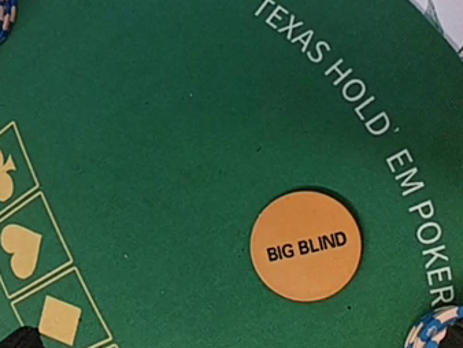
The estimated depth of the orange disc near column 307, row 243 from the camera is 19.5cm.
Edge to edge, the orange disc near column 307, row 243 spans 4.8cm.
